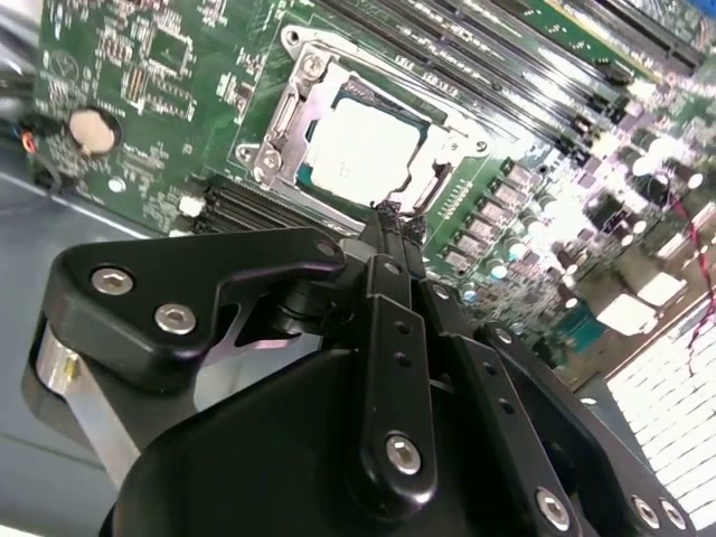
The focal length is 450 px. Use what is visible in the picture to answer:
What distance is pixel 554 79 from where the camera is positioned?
0.183m

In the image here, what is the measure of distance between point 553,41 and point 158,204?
0.195 meters

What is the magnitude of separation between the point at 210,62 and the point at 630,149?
189 millimetres

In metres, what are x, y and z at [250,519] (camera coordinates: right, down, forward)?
(-0.013, 0.030, 0.052)

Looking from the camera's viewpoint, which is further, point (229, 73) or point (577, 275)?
point (577, 275)

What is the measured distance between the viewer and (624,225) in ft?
0.693

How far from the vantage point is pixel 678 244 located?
206 mm

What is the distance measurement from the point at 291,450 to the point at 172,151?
7.30 inches

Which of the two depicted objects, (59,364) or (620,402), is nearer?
(59,364)

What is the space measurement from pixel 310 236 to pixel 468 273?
144mm

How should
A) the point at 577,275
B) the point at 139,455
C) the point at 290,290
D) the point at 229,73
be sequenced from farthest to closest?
the point at 577,275, the point at 229,73, the point at 290,290, the point at 139,455

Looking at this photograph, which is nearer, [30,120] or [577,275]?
[30,120]

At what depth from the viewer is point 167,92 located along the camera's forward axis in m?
0.196

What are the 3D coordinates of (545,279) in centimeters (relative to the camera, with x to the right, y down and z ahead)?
(10.2, 0.7, 23.8)

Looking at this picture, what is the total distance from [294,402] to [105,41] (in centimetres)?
19.0

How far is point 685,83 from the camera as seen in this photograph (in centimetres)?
18.3

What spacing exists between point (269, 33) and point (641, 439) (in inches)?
9.39

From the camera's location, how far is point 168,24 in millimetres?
181

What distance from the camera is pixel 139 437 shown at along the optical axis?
62 millimetres

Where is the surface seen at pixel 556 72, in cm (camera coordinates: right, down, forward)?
(8.3, -8.0, 18.2)

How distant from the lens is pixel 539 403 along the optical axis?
0.334ft

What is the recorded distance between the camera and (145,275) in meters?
0.075

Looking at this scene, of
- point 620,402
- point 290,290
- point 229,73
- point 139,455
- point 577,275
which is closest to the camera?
point 139,455
